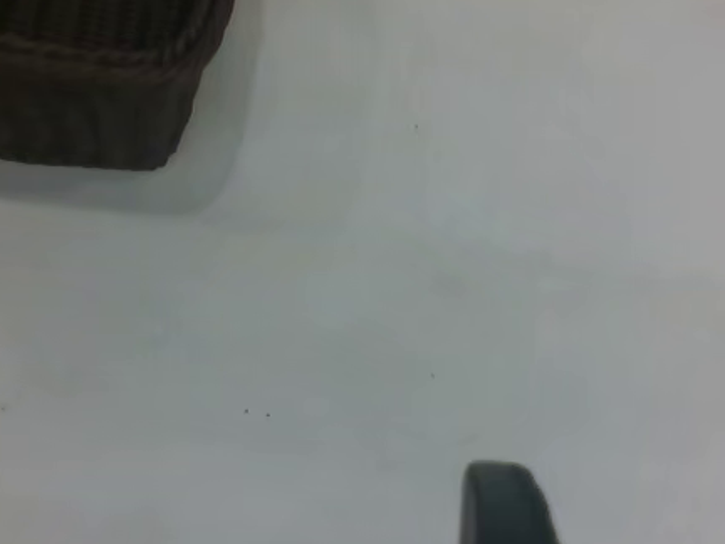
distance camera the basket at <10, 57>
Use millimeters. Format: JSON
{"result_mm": 404}
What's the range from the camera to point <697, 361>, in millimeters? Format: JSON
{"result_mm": 492}
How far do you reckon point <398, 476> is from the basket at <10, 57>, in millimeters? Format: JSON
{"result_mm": 239}
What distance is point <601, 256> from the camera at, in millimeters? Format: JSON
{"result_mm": 515}
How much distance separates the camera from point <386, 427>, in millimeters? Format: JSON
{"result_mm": 457}
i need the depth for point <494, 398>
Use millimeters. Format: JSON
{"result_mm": 470}
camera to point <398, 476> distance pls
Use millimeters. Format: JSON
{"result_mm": 446}
